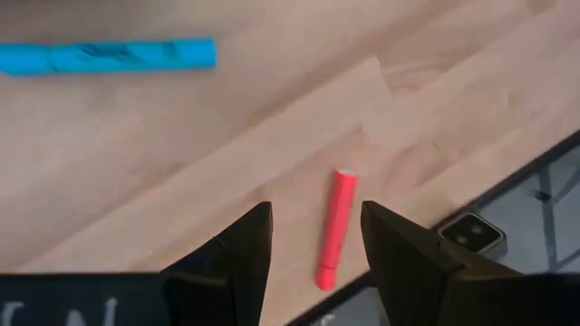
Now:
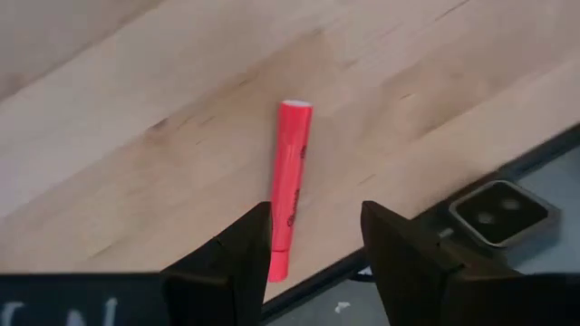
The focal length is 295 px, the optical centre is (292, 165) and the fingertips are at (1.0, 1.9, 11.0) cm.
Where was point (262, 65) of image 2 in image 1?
[325, 149]
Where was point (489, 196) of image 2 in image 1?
[463, 224]
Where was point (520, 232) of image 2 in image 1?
[483, 248]
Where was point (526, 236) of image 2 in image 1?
[486, 251]
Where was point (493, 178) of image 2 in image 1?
[465, 211]
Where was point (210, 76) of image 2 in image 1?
[294, 157]
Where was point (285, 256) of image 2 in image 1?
[332, 272]
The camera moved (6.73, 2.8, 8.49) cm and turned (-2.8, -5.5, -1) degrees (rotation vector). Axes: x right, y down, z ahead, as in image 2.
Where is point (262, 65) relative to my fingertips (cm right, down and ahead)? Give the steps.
Same point in image 1: (325, 149)
Lens distortion: small
Corrected for the turn = (325, 149) rotated by (2.8, 5.5, 1) degrees = (355, 135)
Shift in x = 355 - 262 = 93 px
Pixels from centre = 355 - 292 = 63 px
Depth = (focal length × move right - pixels from centre × move ahead) / shift = (295 × 6.73 - 63 × 8.49) / 93 = (1985.35 - 534.87) / 93 = 1450.48 / 93 = 15.6 cm
Right of the camera = (x - centre x) × depth / focal length = (262 - 292) × 15.6 / 295 = -1.6 cm
Down from the camera = (y - centre y) × depth / focal length = (65 - 165) × 15.6 / 295 = -5.3 cm
From the fingertips = (right, down, depth) - fingertips = (-1.6, -5.3, 15.6) - (1.0, 1.9, 11.0) = (-2.6, -7.2, 4.6) cm
Would closing now pinch that exact spot? no
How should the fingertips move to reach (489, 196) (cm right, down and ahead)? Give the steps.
Same point in image 1: (463, 224)
Lens distortion: small
Corrected for the turn = (463, 224) rotated by (2.8, 5.5, 1) degrees = (500, 216)
Shift in y = 216 - 196 = 20 px
Pixels from centre = 216 - 165 = 51 px
Depth = (focal length × move down - pixels from centre × move ahead) / shift = (295 × 2.8 - 51 × 8.49) / 20 = (826 - 432.99) / 20 = 393.01 / 20 = 19.7 cm
Right of the camera ≈ 13.4 cm
Down from the camera ≈ 2.1 cm
From the fingertips = (right, down, depth) - fingertips = (13.4, 2.1, 19.7) - (1.0, 1.9, 11.0) = (12.4, 0.2, 8.7) cm
Would closing now pinch that exact spot? no
